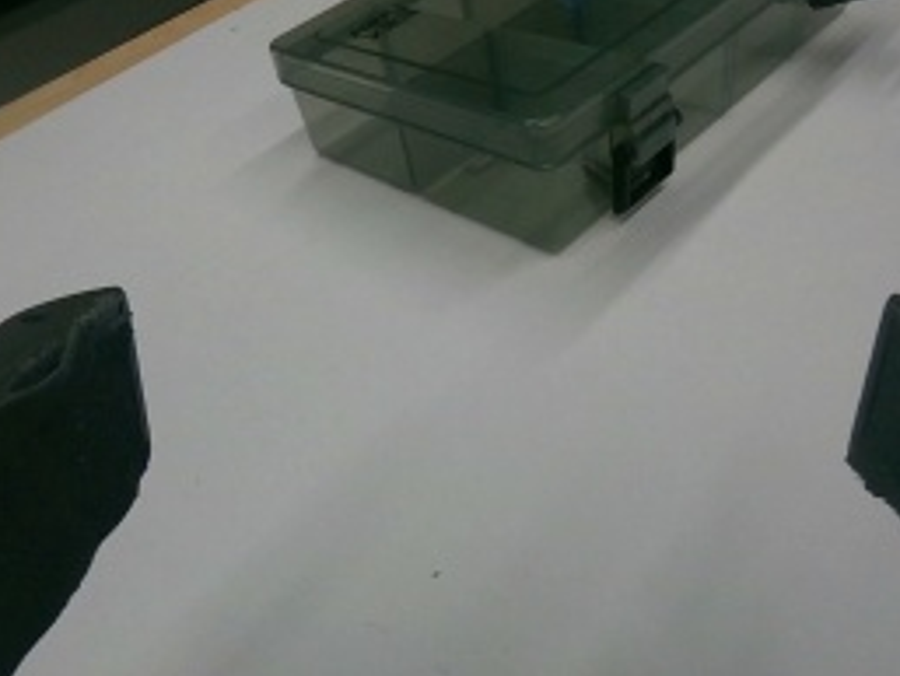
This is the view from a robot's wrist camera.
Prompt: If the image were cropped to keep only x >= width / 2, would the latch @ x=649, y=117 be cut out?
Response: no

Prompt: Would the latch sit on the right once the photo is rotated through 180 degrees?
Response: no

